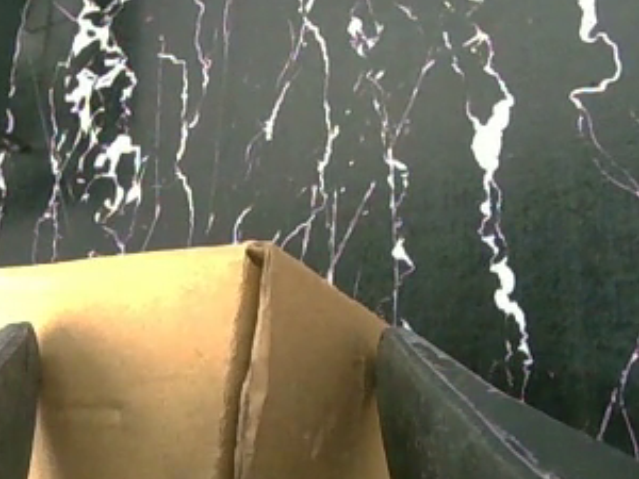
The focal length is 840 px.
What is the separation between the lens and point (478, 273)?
0.30m

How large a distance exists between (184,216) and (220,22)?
0.322 ft

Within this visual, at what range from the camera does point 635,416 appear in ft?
0.87

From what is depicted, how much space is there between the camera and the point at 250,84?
1.248 feet

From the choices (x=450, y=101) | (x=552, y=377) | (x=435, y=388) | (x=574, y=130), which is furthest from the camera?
(x=450, y=101)

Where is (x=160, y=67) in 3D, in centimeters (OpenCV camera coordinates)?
(-8.0, -8.7, 41.4)

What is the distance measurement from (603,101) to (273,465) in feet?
0.71

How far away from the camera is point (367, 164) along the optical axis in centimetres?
33.7

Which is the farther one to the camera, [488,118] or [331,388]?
[488,118]

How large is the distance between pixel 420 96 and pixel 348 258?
0.07 meters

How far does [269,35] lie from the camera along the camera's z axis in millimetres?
383

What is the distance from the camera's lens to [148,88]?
0.41 metres

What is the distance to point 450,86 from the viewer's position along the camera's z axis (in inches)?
12.93

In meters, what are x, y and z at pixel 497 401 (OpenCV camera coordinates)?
(0.022, 0.021, 0.109)

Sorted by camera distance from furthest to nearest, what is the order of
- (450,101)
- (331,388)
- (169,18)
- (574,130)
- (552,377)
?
(169,18)
(450,101)
(574,130)
(552,377)
(331,388)

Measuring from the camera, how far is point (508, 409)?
106 millimetres

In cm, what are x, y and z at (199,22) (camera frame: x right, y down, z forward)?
(-6.0, -10.8, 40.9)

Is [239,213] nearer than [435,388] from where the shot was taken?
No

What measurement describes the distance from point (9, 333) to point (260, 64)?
26.5cm

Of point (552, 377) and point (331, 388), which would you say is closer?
point (331, 388)

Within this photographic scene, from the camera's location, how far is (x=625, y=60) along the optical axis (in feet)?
0.98

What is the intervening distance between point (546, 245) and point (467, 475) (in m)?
0.20

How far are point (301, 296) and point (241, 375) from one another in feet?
0.06
